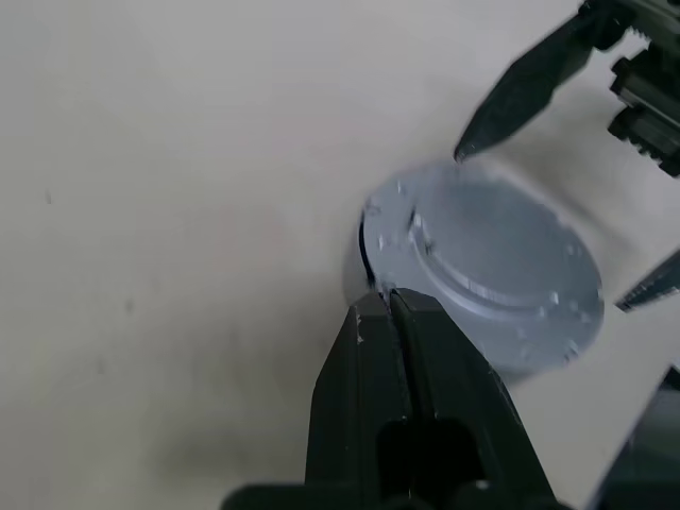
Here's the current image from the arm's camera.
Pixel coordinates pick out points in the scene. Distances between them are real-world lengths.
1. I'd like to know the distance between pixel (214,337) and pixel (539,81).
15.1cm
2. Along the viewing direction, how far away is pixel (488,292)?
13.0cm
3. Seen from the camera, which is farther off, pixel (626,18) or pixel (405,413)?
Pixel (626,18)
